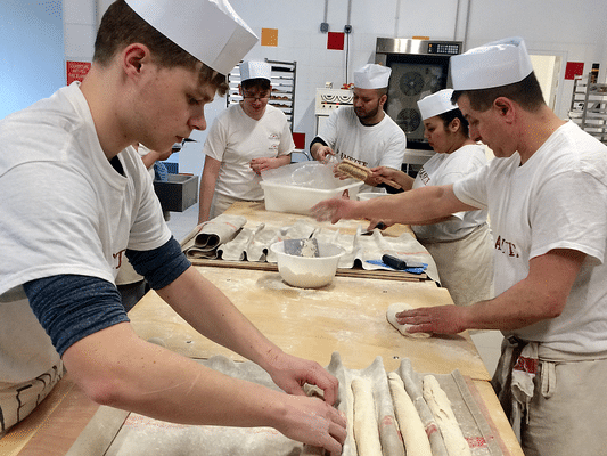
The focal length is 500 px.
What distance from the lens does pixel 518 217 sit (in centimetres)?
130

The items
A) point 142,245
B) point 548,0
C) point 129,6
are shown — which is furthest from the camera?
point 548,0

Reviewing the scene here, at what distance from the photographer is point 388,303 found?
1.54m

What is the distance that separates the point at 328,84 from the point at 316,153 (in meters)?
2.50

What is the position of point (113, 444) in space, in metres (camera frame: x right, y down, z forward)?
(-0.33, 0.37, 0.86)

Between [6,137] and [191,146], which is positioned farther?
[191,146]

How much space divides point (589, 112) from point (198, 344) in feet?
13.8

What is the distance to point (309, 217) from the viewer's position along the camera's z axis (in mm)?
2697

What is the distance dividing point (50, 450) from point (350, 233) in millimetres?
1723

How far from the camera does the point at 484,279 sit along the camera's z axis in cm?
251

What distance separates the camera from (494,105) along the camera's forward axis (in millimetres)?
1340

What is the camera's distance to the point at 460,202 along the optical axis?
6.02 ft

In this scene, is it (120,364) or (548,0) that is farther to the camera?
(548,0)

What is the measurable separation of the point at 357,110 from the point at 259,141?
68 cm

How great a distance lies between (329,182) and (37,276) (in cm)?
227

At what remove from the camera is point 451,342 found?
1298mm

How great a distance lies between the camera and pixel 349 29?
5.64 metres

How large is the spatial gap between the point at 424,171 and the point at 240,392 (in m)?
2.09

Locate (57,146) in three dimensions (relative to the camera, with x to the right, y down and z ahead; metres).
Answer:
(-0.35, -0.12, 0.73)

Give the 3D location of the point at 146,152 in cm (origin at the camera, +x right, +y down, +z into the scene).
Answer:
(-86, -41, 275)

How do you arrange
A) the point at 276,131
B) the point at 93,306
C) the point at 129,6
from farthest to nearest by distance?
the point at 276,131
the point at 129,6
the point at 93,306

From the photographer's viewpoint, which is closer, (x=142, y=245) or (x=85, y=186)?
(x=85, y=186)

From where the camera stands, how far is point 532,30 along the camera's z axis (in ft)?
18.1
